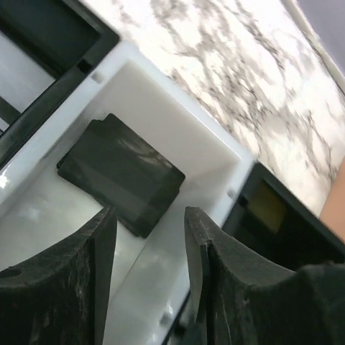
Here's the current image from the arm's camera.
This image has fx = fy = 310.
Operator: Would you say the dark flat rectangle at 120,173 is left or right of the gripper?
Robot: From what I can see, left.
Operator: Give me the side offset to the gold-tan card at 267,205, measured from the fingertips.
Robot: Probably 87 mm right.
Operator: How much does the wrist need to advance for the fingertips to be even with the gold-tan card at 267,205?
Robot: 53 mm forward.
